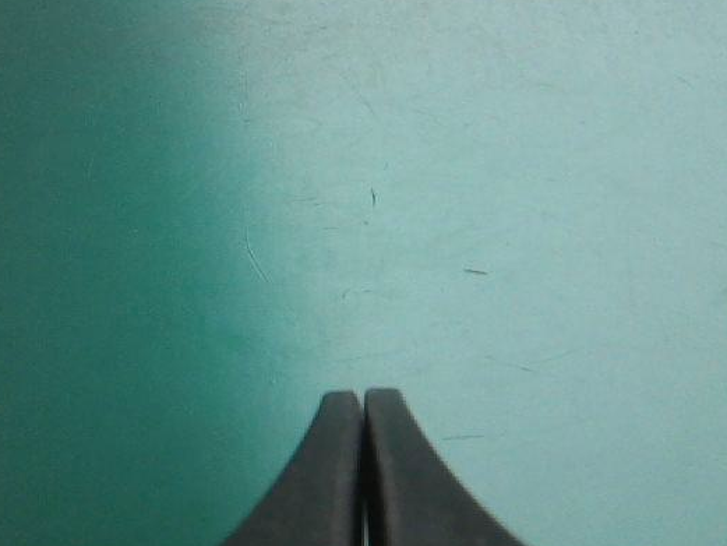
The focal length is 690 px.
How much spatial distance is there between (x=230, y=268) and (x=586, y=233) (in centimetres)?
14.0

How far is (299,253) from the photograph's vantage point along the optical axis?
26.7 centimetres

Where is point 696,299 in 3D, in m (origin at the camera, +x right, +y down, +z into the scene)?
(0.126, 0.010, 0.266)

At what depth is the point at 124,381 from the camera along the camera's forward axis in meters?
0.246

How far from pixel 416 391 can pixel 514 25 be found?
175mm

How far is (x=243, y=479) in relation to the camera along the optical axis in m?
0.235

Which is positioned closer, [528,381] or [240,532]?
[240,532]

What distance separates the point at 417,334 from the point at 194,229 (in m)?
0.096

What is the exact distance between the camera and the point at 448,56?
305 millimetres

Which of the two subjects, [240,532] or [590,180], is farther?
[590,180]

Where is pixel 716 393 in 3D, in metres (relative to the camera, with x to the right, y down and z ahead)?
(0.127, 0.043, 0.253)

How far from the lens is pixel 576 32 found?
0.313 m

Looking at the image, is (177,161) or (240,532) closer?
(240,532)

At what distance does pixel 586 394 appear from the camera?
25.1cm

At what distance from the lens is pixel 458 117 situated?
0.293 meters

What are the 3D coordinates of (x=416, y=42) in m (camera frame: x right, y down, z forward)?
(0.024, -0.103, 0.308)

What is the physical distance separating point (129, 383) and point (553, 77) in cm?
21.6

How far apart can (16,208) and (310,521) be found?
0.781ft

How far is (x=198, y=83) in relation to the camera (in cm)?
29.5

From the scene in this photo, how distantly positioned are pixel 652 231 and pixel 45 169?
0.798ft

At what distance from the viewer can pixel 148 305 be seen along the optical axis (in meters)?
0.257
